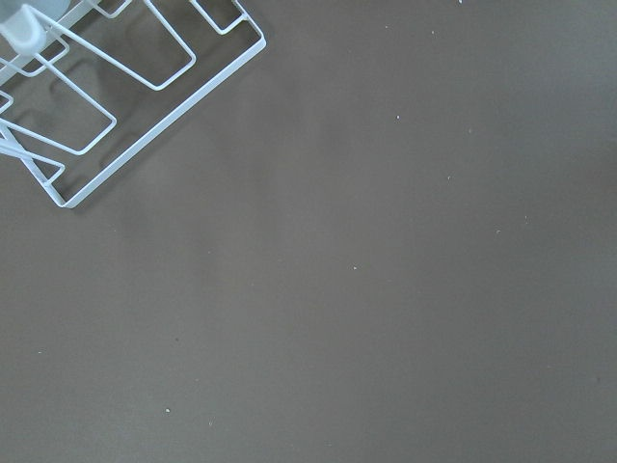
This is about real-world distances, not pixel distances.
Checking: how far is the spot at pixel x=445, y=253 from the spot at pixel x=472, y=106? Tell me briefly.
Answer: Somewhere around 12.2 cm.
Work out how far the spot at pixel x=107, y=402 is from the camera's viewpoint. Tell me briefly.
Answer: I'd estimate 38.2 cm.
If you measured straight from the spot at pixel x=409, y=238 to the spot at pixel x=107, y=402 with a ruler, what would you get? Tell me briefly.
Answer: Just about 29.0 cm.
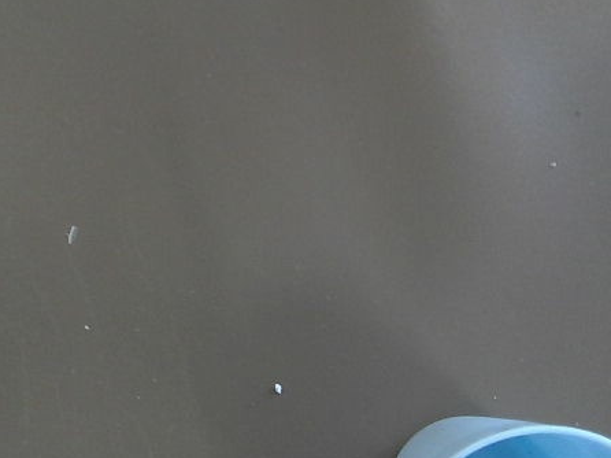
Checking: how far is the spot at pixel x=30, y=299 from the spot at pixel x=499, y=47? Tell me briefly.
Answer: Somewhere around 20.0 cm.
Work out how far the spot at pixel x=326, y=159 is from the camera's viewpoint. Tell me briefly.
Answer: I'd estimate 24.2 cm.
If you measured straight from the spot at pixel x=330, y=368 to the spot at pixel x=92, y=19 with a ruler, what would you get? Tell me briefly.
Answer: Just about 16.1 cm.
